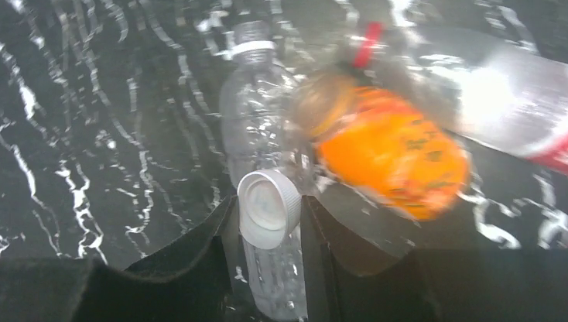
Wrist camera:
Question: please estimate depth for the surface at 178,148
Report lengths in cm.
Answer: Maybe 28.6cm.

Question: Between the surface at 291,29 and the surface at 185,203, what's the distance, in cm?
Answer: I get 17.1cm.

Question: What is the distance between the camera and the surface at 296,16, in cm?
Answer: 25.5cm or so.

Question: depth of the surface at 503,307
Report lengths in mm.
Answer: I'd estimate 31mm.

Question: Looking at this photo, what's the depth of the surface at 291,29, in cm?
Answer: That's 25.8cm.

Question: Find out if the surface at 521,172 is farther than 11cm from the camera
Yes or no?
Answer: yes

